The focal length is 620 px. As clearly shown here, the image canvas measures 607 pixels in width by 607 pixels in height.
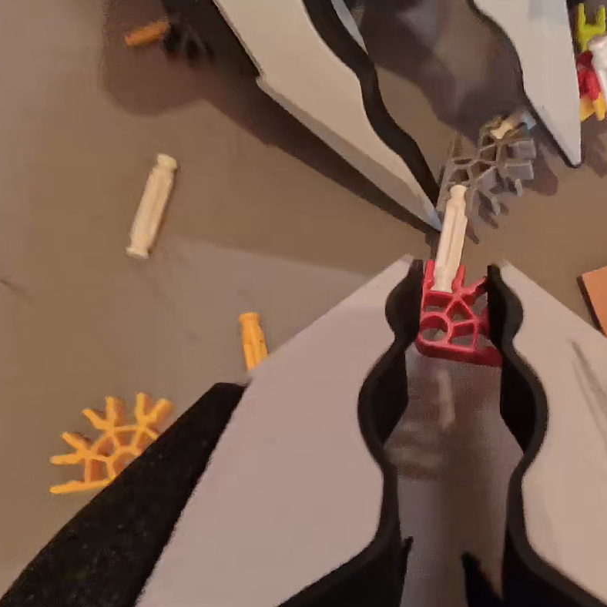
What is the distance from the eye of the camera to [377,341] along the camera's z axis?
0.10 m

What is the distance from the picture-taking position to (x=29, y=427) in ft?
0.64

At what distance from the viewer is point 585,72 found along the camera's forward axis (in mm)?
161

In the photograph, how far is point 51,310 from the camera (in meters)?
0.21

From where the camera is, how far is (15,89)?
0.23 metres

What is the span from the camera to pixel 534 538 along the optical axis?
0.07 meters

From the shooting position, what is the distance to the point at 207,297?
19.8 centimetres
